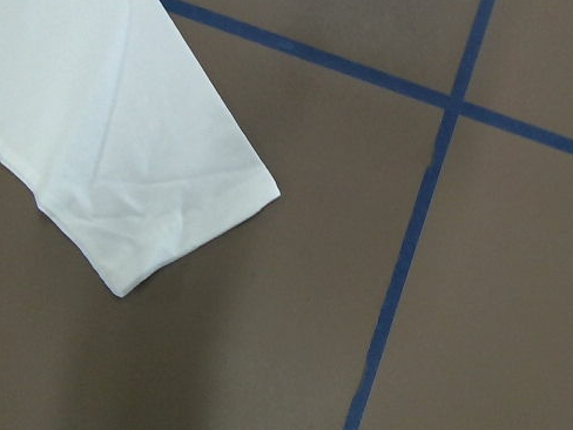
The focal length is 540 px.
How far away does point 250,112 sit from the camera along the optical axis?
357mm

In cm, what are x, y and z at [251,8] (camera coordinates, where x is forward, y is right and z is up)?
(35.7, -2.3, 13.6)

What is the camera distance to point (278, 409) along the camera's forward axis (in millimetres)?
356

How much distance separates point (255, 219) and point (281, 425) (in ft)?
0.442

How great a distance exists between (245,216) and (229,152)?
43 millimetres

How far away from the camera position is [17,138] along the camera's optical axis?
35.1cm

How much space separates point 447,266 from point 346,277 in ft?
0.225

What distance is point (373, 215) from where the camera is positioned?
1.175 ft

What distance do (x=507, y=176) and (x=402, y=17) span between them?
0.425 ft

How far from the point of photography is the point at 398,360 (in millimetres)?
358

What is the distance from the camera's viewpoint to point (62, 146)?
350 millimetres

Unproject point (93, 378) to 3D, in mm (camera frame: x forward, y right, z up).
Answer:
(353, -122, -103)

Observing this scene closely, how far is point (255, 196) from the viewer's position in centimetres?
35.4

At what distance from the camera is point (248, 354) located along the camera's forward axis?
0.356 meters

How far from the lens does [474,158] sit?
360 mm

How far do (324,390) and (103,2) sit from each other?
0.289 meters

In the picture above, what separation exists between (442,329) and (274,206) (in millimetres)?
139

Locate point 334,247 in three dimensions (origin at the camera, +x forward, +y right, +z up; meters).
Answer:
(0.358, 0.031, -0.021)
